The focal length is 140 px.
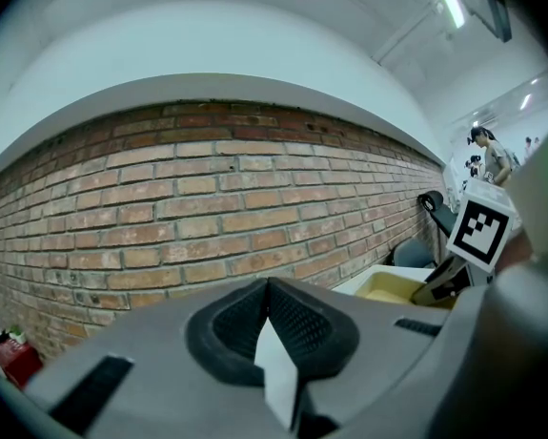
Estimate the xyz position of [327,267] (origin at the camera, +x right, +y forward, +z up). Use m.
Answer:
(0.180, 0.465, -0.163)

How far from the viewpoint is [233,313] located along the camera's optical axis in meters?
0.07

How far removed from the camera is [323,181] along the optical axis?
0.50m

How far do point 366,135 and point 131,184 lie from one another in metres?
1.07

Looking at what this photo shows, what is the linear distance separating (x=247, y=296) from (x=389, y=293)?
0.901 feet

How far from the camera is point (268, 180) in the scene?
42.7cm

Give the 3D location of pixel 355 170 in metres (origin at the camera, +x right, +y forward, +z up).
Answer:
(0.365, 0.579, 0.215)

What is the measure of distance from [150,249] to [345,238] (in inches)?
24.27

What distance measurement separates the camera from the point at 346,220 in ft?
1.70

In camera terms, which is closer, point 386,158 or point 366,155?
point 366,155

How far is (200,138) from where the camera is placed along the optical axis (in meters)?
0.37

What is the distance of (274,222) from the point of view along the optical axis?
418mm

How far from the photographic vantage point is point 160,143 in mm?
322

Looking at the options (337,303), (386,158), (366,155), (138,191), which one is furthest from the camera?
(386,158)

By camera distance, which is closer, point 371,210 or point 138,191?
point 138,191

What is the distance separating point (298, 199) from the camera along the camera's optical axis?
454mm

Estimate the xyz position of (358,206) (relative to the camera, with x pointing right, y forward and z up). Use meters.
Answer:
(0.354, 0.555, 0.050)

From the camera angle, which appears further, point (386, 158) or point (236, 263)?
point (386, 158)

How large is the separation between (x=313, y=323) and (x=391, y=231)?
808 millimetres

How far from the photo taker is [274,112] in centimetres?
46.7

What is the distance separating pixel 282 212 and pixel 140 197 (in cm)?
40.8

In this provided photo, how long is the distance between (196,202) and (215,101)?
14.47 inches

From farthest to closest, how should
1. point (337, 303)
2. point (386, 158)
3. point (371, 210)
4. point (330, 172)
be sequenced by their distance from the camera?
point (386, 158) > point (371, 210) > point (330, 172) > point (337, 303)
